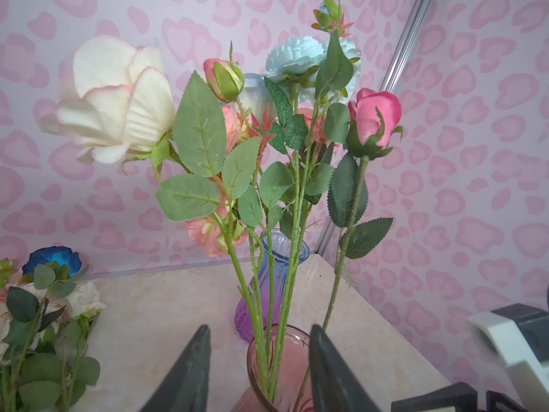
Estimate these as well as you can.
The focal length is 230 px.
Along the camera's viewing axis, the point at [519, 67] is 56 centimetres out.
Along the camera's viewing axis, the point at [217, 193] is 18 centimetres out.
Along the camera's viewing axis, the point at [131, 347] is 40 centimetres out.
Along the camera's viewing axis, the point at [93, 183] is 45 centimetres out.
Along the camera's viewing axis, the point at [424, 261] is 69 centimetres out.
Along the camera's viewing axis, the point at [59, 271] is 37 centimetres out.
